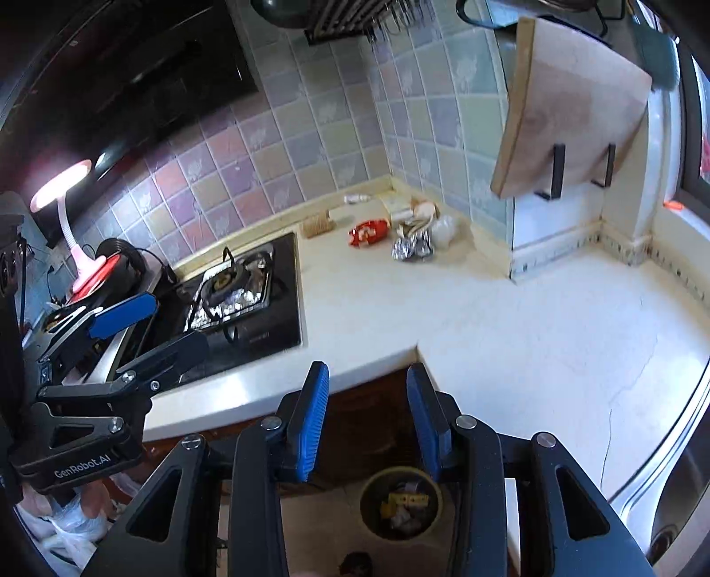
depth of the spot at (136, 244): 31.3 in
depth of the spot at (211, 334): 21.5 in
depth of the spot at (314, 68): 25.4 in
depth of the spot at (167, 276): 33.4 in
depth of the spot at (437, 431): 3.2 in
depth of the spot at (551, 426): 9.8 in
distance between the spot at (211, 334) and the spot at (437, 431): 23.4 in
